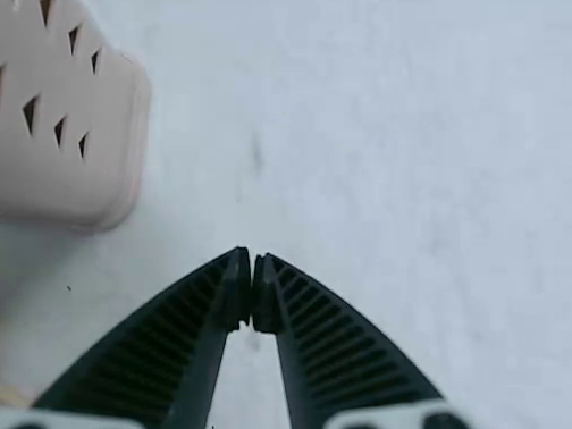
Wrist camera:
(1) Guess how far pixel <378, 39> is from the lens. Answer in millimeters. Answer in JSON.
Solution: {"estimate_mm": 216}
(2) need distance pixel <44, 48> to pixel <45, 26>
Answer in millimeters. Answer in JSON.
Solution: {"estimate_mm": 5}
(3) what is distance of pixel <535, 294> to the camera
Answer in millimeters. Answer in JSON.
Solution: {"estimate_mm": 199}
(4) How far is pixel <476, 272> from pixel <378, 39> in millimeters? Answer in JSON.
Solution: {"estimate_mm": 104}
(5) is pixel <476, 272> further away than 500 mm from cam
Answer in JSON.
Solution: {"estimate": false}
